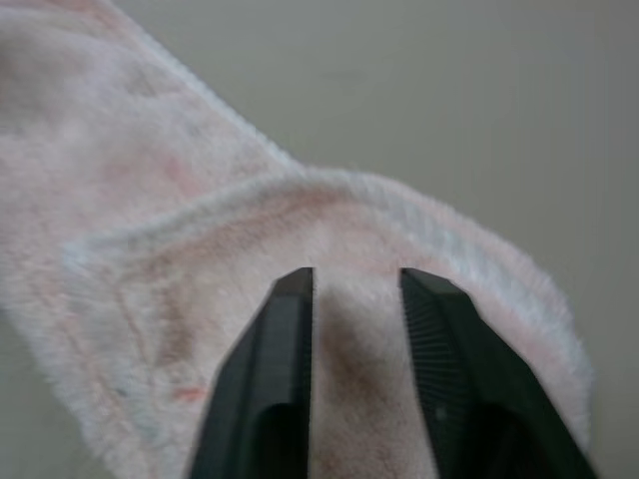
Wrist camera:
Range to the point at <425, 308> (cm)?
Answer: 8.3
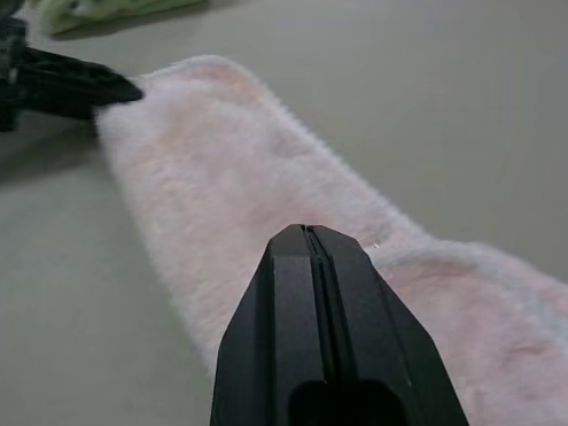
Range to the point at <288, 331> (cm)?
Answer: 6.5
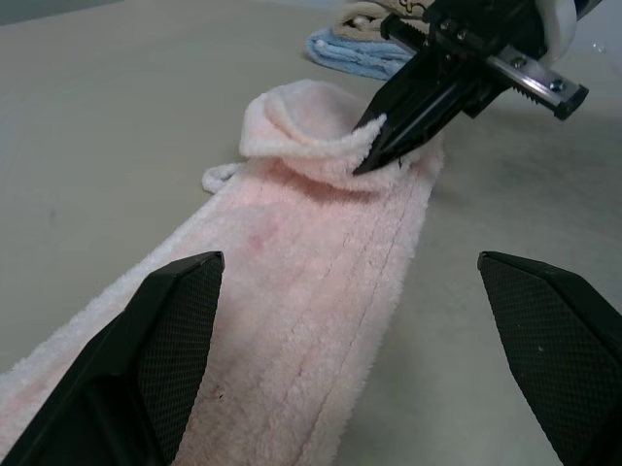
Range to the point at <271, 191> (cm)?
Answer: 21.4
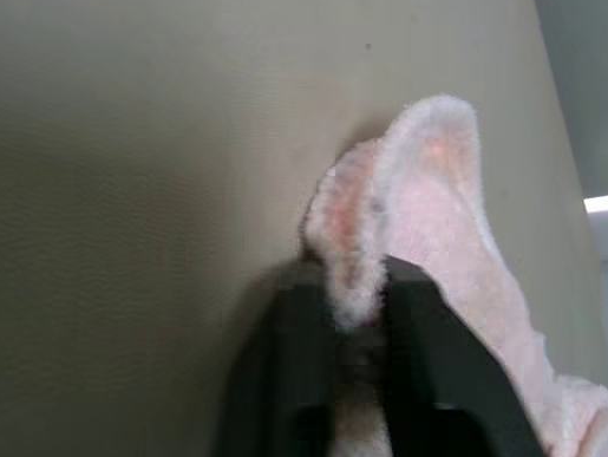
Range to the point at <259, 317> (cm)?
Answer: 8.6
